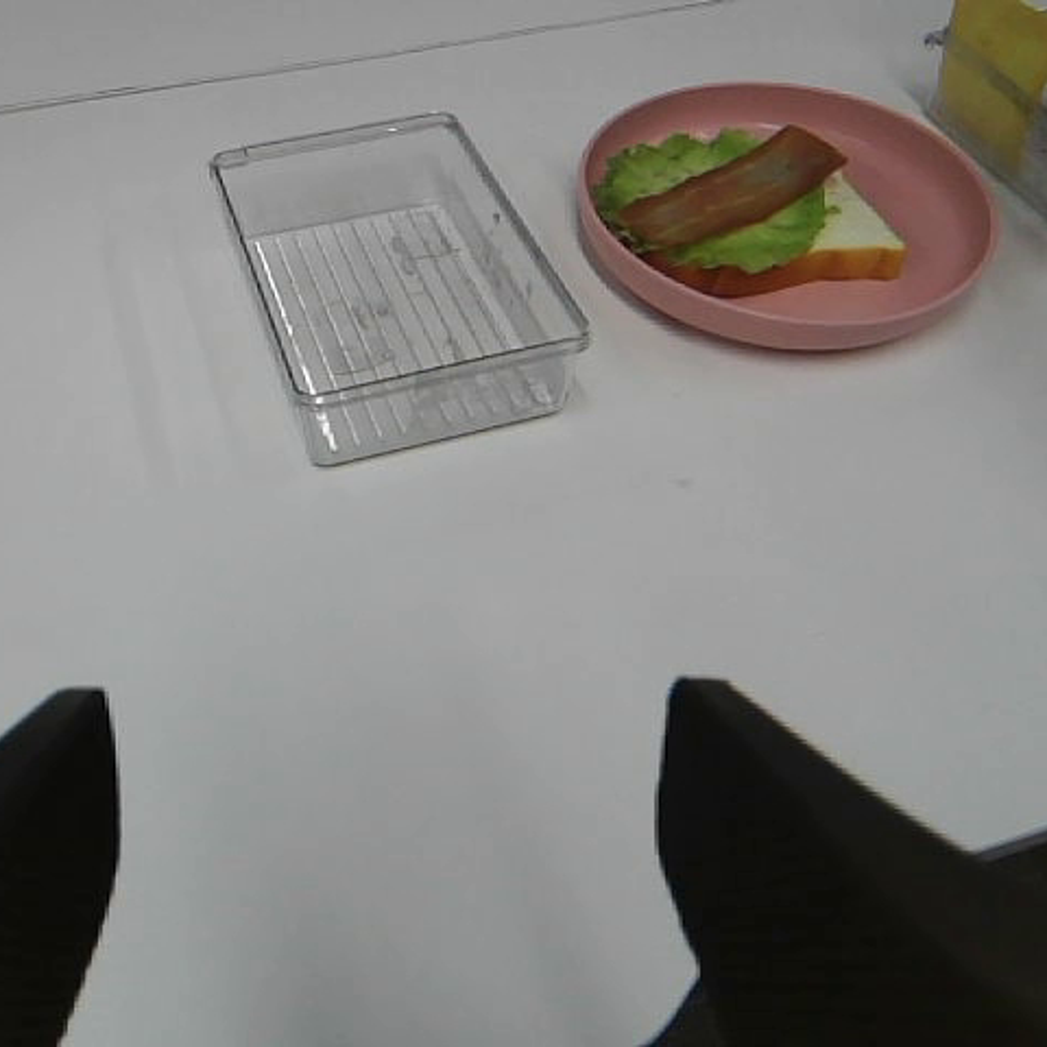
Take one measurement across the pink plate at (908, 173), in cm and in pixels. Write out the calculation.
True size ≈ 20.4 cm
Edge pixels: (578, 174), (989, 257)
Apparent size = √((989 − 578)² + (257 − 174)²) = 419 px
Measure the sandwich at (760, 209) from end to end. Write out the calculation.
True size ≈ 13.6 cm
Edge pixels: (609, 224), (865, 200)
Apparent size = √((865 − 609)² + (224 − 200)²) = 257 px
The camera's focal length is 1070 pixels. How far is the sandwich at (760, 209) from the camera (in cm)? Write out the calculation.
Depth = focal length × true size ÷ apparent size = 1070 × 13.6 ÷ 257 = 56.6 cm
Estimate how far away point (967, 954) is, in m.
0.068
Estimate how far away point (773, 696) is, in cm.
40.3
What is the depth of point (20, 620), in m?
0.426
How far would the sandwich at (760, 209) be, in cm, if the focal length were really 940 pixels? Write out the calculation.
Depth = focal length × true size ÷ apparent size = 940 × 13.6 ÷ 257 = 49.7 cm
